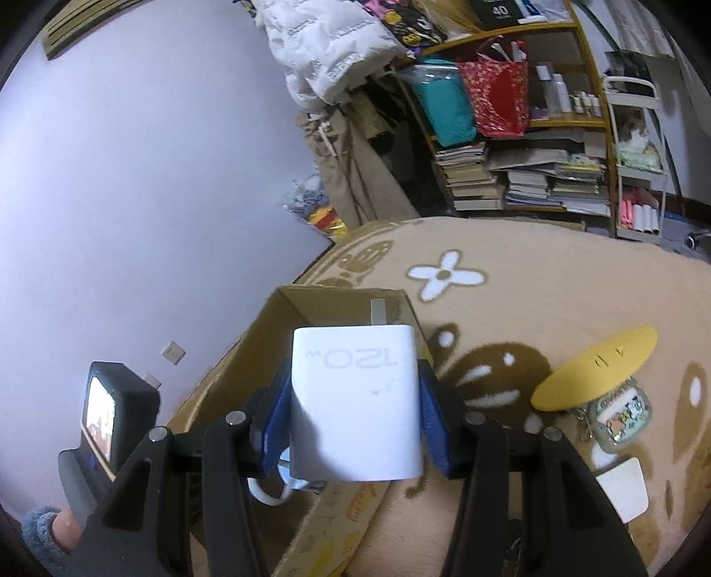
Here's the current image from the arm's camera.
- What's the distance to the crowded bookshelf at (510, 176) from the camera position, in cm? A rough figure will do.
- Close to 79 cm.
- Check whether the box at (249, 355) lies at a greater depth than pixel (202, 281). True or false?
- false
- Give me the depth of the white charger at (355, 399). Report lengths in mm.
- 93 mm from the camera.
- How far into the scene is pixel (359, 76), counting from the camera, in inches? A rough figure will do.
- 24 in or so.
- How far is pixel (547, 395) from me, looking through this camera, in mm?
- Pixel (547, 395) sits about 170 mm away.
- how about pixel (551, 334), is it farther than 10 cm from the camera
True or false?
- true
